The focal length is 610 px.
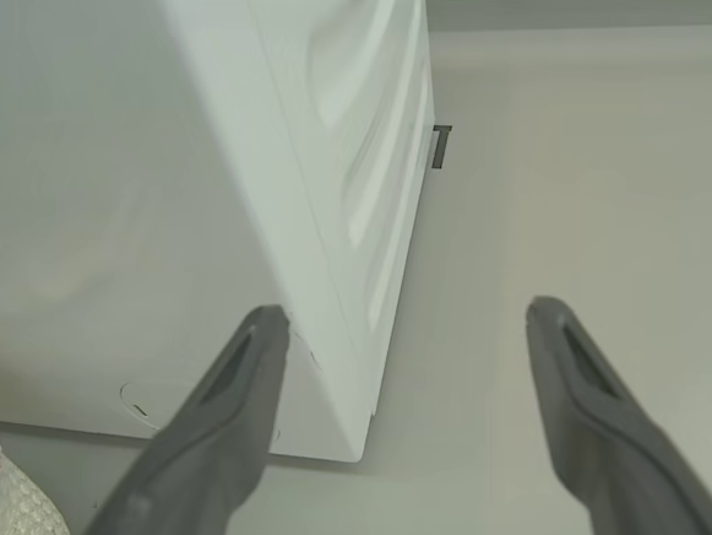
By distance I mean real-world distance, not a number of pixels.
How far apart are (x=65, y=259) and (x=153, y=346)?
81mm

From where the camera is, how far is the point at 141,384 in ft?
1.361

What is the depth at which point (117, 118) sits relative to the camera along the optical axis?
0.746 feet

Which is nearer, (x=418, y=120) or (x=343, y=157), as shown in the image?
(x=343, y=157)

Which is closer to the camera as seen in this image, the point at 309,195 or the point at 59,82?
the point at 59,82

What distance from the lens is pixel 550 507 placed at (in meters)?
0.427

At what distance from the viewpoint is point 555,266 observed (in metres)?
0.561

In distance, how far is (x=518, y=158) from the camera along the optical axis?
0.657m

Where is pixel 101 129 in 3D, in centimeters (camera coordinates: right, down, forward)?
(-9.6, -5.3, 23.3)

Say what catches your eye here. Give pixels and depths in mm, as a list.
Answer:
- washing machine [115,107]: 223 mm

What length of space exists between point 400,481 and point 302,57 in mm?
324

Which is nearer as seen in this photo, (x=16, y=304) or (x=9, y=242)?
(x=9, y=242)

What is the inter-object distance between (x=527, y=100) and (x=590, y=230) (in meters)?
0.218

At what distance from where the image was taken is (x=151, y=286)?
0.314 metres

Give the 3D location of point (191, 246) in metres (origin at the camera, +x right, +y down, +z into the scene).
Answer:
(-0.074, -0.010, 0.280)

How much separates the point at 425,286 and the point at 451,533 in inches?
8.77

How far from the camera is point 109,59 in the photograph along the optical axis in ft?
0.678

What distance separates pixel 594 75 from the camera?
2.374ft
